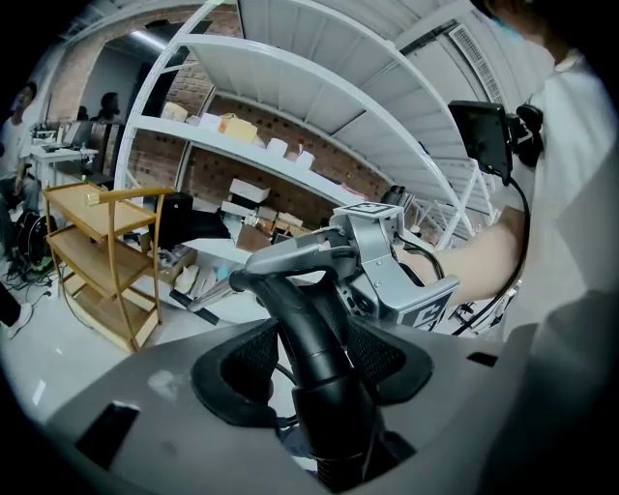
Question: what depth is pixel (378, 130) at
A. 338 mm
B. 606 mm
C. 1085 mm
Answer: B

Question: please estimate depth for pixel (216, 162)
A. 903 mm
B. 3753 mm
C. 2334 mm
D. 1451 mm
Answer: A

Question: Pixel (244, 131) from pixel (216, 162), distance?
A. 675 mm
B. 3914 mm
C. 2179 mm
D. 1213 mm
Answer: A

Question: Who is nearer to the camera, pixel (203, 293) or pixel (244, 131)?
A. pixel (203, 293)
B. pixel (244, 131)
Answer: B

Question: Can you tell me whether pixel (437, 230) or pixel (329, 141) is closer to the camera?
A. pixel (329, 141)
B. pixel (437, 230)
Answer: A

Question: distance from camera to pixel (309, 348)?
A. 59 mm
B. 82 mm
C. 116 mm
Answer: B

